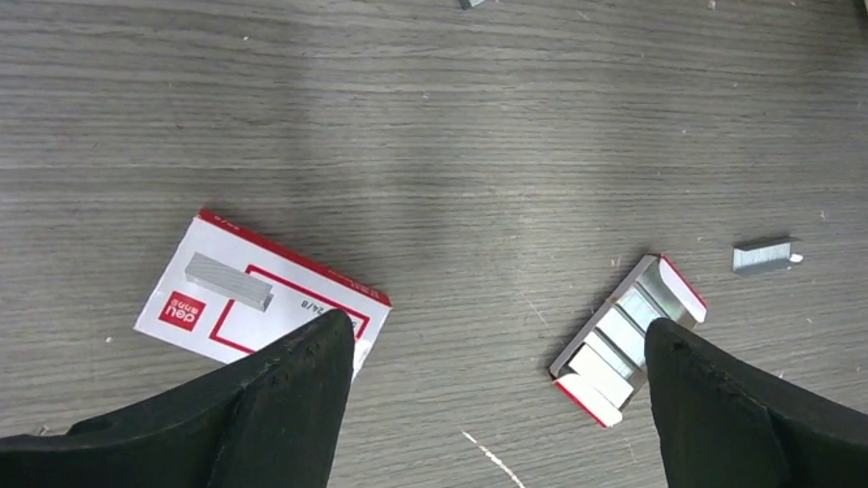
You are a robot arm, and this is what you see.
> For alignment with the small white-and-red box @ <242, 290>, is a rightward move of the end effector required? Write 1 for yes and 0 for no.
0
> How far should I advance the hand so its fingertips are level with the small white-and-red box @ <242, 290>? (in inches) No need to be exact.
About 1 in
